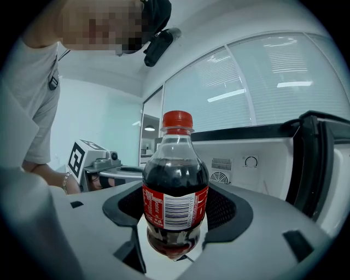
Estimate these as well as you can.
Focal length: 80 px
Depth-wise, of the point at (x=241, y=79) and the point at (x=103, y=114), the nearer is the point at (x=241, y=79).
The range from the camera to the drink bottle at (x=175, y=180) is 6.5 cm.
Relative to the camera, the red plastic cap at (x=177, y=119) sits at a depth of 8.2 cm.
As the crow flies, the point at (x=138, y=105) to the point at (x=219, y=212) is 218.9 cm.
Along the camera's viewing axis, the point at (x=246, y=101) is 46.6 cm out.
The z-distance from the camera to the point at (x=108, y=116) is 140.2 cm.
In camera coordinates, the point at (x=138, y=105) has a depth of 180.8 cm.
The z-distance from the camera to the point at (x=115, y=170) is 12.5 cm.
